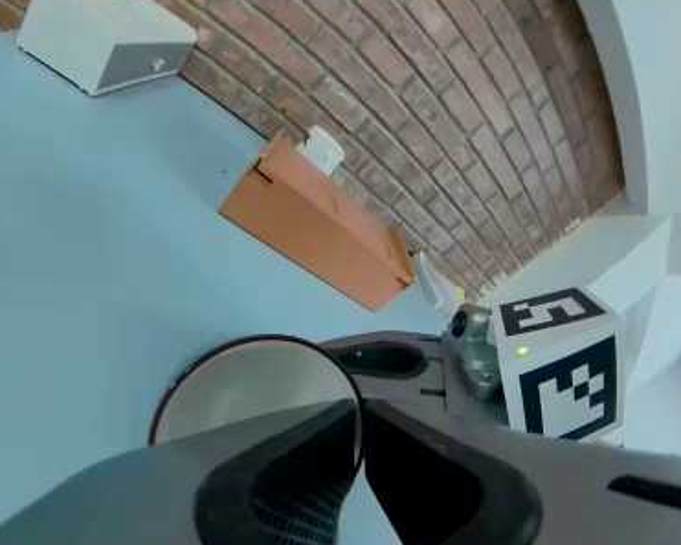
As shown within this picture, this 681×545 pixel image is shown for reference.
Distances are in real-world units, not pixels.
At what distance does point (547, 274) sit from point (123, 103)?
1057 millimetres

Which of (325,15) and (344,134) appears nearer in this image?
(325,15)

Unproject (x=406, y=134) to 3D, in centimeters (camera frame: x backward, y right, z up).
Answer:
(-51.5, 13.2, 27.9)

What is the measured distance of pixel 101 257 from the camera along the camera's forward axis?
15.6 cm

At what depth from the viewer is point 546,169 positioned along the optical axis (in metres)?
0.58

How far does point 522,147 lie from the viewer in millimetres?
544

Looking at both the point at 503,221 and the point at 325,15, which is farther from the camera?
the point at 503,221

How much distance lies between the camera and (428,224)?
0.67 m

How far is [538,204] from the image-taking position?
65.7 cm

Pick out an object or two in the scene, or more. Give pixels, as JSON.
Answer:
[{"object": "white box", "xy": [105, 37]}]

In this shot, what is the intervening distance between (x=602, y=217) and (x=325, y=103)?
89.6 centimetres

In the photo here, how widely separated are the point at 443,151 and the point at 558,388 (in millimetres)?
562

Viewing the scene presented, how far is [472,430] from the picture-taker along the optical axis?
7.6cm

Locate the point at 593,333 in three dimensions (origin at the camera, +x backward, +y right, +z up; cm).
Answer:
(-9.0, 10.6, -2.6)

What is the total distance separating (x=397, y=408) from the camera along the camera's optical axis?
3.90 inches

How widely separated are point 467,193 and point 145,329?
672 mm

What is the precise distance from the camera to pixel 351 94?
455 millimetres

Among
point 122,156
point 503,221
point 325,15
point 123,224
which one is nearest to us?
point 123,224
